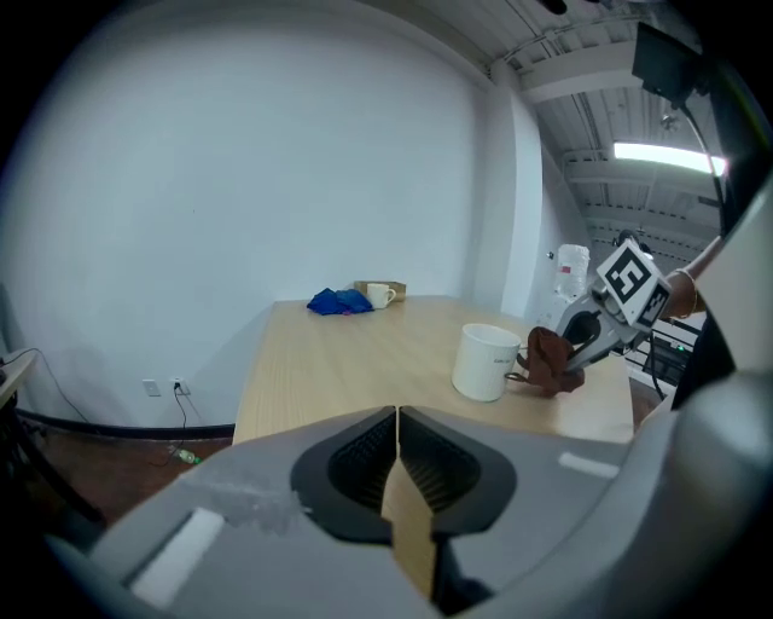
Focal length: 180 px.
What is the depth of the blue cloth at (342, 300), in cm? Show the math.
Actual size: about 20.8 cm
Endpoints: (308, 302), (366, 299)
Size in pixels = sqrt((366 - 308)^2 + (302 - 299)^2) = 58 px
Distance from the camera = focal length * actual size / size in pixels = 180 * 20.8 / 58 = 64.6 cm
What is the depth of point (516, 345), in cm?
21.1
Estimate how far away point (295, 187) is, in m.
0.62
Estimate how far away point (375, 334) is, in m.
0.47
